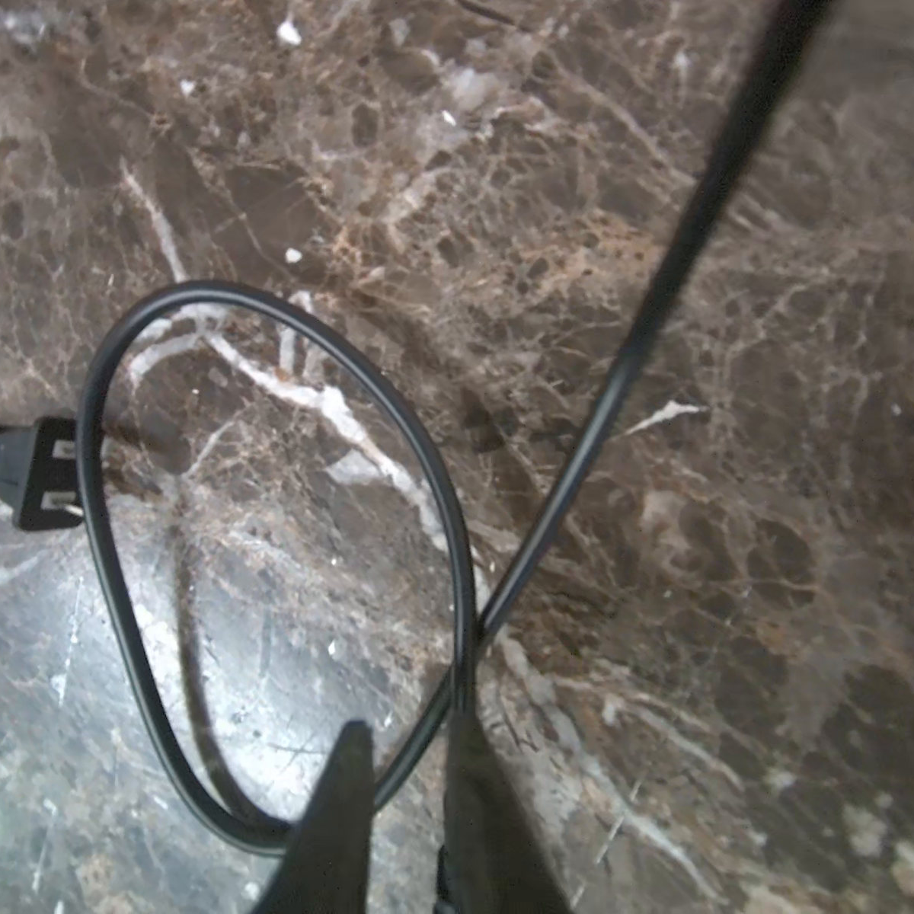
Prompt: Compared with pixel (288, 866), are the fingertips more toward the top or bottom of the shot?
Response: The fingertips are closer to the top edge than pixel (288, 866).

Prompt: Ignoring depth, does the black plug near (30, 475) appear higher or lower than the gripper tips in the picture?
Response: In the picture, the black plug near (30, 475) appears higher than the gripper tips.

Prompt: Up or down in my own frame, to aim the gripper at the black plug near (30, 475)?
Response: Go up.

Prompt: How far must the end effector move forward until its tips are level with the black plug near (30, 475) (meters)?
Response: Approximately 0.047 meters.

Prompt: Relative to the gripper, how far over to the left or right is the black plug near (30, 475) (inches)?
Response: 3.7 inches to the left, more or less.

